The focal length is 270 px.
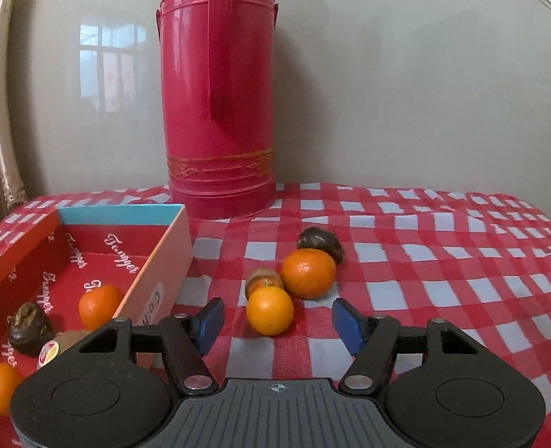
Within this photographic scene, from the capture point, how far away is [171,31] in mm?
237

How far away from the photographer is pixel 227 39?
0.210 m

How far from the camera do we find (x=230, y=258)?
260 millimetres

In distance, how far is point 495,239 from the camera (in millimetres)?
281

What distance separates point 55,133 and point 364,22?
0.642m

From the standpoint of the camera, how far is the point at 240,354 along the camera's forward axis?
0.164 m

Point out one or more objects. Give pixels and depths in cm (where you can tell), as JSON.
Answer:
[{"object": "stickered kiwi", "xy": [65, 345]}, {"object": "red cardboard box", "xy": [162, 263], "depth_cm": 17.7}, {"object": "brownish fruit", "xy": [264, 280], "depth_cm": 19.0}, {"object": "tall pink-red thermos", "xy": [218, 102], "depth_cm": 25.5}, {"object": "dark wrinkled fruit", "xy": [321, 243], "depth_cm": 22.4}]

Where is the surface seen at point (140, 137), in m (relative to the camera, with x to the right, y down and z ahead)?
(-0.245, -0.160, 0.438)

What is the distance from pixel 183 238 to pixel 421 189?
0.404 meters

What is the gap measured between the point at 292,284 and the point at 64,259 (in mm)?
256

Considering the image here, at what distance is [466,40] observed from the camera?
0.321 m

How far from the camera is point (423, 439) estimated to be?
3.5cm

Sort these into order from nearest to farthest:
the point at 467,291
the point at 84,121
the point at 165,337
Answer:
the point at 165,337 < the point at 467,291 < the point at 84,121

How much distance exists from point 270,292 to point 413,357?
0.353ft

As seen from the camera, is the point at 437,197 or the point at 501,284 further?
the point at 437,197

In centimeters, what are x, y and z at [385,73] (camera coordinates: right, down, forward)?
(17.9, -25.1, 37.5)

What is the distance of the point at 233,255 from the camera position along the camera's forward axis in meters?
0.263
